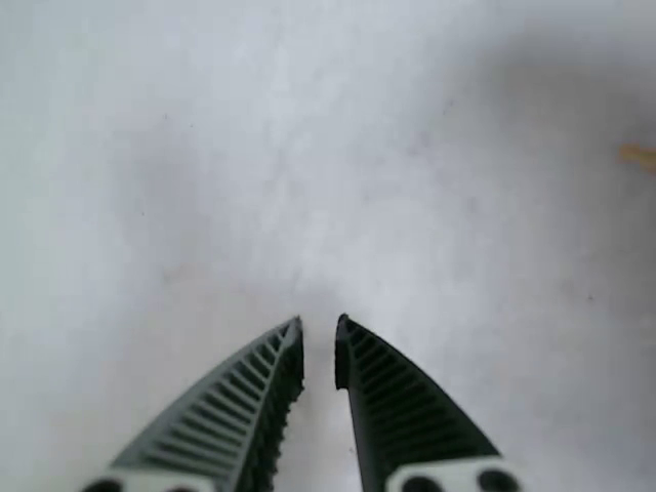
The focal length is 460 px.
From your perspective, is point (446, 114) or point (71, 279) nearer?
point (446, 114)

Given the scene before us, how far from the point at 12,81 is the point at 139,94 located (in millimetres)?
73

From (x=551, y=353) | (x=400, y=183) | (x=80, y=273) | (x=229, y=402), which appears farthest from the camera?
(x=80, y=273)

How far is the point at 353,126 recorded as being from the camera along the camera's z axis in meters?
0.169

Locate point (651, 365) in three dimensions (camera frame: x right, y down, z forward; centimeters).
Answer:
(9.0, 3.4, 12.9)

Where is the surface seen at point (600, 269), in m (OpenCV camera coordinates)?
(0.081, 0.007, 0.138)

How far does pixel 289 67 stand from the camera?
0.182 meters

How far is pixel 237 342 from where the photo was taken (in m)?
0.160

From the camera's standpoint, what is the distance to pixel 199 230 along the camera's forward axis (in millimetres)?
174

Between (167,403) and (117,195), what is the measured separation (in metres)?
0.085

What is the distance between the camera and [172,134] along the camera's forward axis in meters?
0.188

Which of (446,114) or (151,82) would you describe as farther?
(151,82)

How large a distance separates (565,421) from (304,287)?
0.287 ft

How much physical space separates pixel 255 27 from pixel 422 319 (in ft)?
0.442

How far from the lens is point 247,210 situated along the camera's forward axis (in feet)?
0.563

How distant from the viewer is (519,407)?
0.135 m

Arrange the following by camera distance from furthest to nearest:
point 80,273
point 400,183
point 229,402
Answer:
point 80,273
point 400,183
point 229,402

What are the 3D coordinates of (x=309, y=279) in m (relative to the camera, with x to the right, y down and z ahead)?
(-0.006, 0.012, 0.159)

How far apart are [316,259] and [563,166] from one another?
85mm

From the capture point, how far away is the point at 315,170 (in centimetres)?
16.9

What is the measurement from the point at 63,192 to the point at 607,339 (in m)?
0.206

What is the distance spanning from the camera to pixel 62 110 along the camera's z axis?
206mm
